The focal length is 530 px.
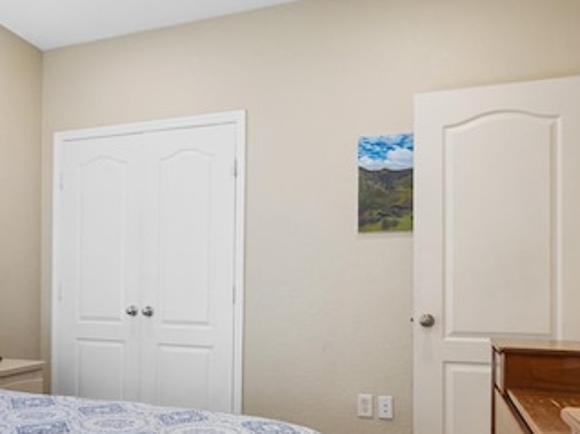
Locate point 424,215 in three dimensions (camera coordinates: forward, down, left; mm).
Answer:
(2922, 6, -674)

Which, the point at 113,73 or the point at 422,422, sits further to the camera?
the point at 113,73

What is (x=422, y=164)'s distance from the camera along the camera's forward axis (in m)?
2.96

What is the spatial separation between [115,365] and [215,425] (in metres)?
1.88

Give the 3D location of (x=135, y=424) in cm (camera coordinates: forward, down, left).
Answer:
(169, 71, 53)

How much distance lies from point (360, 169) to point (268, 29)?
3.42ft

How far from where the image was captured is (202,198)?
3.33 metres

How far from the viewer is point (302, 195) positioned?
3.19 metres

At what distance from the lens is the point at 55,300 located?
352 cm

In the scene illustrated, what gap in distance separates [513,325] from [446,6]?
170cm

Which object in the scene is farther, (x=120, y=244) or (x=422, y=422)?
(x=120, y=244)

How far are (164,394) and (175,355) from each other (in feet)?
0.90

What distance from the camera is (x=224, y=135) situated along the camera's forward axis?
3342 mm

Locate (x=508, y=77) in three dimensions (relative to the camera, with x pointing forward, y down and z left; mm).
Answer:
(3014, -690, -1075)

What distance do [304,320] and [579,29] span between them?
6.53 feet

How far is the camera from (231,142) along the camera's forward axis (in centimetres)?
332

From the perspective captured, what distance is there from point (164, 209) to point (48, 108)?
48.4 inches

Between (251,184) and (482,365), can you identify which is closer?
(482,365)

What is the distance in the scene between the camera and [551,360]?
1592 millimetres

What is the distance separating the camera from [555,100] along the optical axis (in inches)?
112

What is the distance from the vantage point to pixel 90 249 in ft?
11.5
